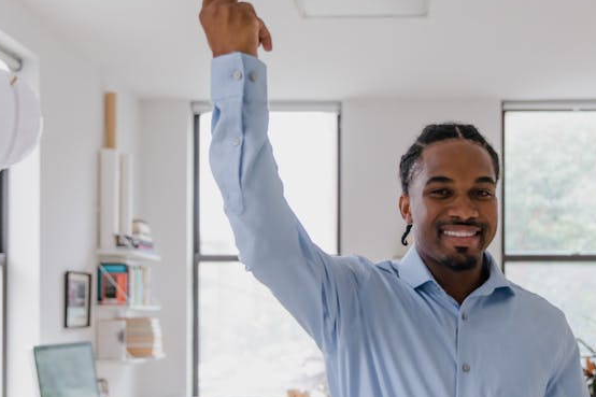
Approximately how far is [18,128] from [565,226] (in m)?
4.99

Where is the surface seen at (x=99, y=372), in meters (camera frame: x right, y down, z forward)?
(-1.16, 1.01, 6.36)

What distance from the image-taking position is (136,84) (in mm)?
6971

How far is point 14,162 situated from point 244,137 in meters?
2.39

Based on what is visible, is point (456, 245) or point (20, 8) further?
point (20, 8)

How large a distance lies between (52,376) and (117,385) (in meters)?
2.04

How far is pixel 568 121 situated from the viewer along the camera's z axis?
299 inches

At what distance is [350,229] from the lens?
7.43 meters

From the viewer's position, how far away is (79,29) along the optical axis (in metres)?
5.49

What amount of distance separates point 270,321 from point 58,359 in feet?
9.33

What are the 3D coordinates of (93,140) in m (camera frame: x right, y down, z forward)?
(-1.17, -0.33, 6.22)

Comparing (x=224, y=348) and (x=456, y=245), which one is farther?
(x=224, y=348)

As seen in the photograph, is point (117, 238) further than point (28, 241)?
Yes

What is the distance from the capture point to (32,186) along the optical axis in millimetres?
5227

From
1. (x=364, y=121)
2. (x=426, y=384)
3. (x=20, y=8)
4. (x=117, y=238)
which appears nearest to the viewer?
(x=426, y=384)

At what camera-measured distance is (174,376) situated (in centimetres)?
742

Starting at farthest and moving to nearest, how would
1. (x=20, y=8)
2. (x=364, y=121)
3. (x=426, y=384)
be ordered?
1. (x=364, y=121)
2. (x=20, y=8)
3. (x=426, y=384)

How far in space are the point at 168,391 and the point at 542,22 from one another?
3655mm

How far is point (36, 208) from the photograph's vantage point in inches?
206

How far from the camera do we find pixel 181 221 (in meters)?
7.48

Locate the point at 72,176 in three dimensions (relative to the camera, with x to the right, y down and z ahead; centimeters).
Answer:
(-120, -11, 581)

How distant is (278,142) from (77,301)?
231 cm

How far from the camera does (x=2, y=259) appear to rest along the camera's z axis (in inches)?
203
